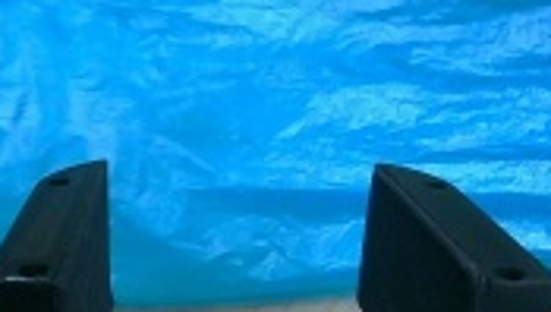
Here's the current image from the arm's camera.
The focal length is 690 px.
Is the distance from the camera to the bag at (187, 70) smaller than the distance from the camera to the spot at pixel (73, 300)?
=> no
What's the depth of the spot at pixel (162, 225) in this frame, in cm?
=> Around 15.1 cm.
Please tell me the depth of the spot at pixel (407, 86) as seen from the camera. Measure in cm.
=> The camera is 18.4 cm from the spot at pixel (407, 86).
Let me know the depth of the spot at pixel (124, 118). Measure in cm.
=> I'd estimate 16.2 cm.
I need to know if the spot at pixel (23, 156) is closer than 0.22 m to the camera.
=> yes
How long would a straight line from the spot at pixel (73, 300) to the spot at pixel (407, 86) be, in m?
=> Looks like 0.127 m.
